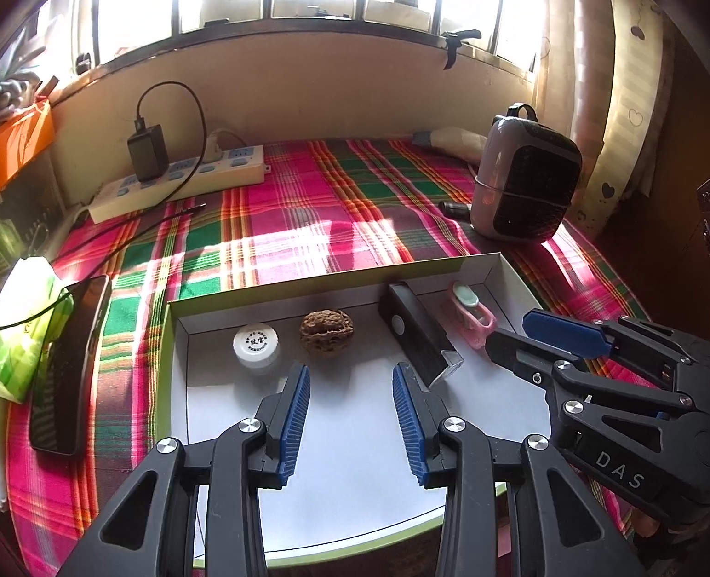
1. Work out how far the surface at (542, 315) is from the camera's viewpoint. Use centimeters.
That's 14.1 cm.
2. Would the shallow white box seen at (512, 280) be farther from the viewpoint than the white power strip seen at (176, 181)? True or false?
False.
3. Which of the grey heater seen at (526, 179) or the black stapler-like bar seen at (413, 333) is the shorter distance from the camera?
The nearer one is the black stapler-like bar.
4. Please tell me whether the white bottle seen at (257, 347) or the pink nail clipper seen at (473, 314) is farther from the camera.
My answer is the pink nail clipper.
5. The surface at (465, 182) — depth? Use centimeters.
Depth: 37.6 cm.
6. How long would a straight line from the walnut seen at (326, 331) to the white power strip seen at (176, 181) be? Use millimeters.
278 mm
